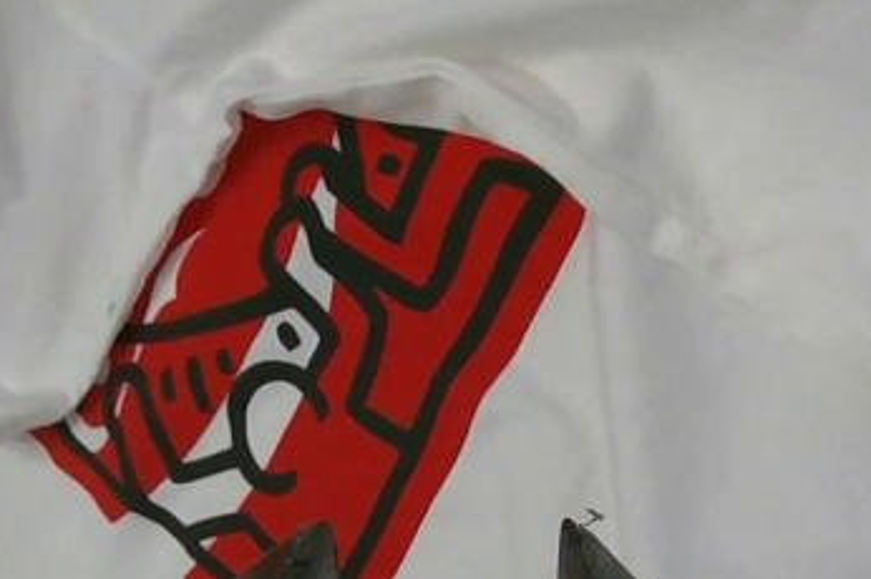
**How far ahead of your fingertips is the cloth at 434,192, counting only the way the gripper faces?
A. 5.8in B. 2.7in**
A.

